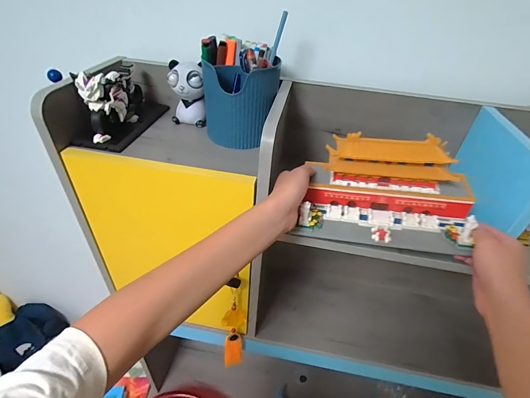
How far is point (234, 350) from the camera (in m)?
0.668
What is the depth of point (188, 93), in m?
0.486
